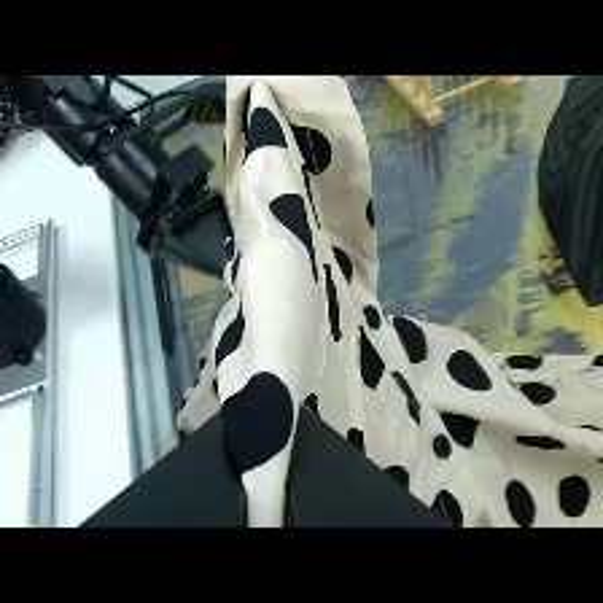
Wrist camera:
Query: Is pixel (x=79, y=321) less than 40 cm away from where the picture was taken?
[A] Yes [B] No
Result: B
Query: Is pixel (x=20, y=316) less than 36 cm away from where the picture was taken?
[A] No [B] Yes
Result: A
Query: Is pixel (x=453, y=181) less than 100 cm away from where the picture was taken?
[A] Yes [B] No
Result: A
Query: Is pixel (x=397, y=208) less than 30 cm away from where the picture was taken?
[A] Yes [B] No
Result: B
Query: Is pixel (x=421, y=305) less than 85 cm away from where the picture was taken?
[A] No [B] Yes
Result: B
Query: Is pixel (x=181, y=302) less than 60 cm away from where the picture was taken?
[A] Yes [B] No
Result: B
